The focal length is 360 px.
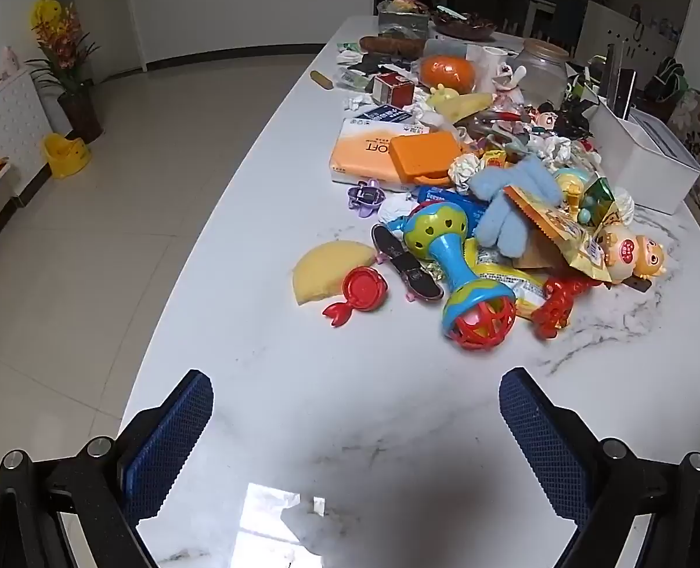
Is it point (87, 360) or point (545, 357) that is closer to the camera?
point (545, 357)

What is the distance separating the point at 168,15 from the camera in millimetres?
2363

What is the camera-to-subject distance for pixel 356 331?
311mm

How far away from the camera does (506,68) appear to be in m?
0.52

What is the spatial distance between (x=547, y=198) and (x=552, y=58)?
1.326 ft

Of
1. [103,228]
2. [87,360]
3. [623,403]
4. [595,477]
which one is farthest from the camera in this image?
[103,228]

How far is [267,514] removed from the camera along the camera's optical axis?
0.713 feet

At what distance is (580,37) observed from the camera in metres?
2.41

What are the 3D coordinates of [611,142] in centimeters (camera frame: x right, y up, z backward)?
(41.4, 22.4, -42.2)

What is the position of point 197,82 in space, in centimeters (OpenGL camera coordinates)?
(-131.0, 170.7, -249.6)

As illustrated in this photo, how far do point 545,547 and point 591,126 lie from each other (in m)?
0.63

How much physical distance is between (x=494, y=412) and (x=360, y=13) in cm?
327.6

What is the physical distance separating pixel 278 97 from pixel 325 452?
2.44 m

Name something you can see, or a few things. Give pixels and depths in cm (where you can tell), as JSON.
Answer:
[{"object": "blue rattle", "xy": [462, 283]}, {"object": "yellow sponge", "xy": [329, 268], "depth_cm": 32.5}, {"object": "yellow snack wrapper", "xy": [558, 230], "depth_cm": 24.8}, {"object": "white marble table", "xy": [297, 410], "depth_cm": 26.8}, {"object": "orange tissue pack", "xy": [372, 155], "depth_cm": 40.1}]

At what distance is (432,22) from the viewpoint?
102.5 centimetres

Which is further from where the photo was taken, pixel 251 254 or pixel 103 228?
pixel 103 228

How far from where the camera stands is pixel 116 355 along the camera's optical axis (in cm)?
108.1

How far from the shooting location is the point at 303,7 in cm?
241.0
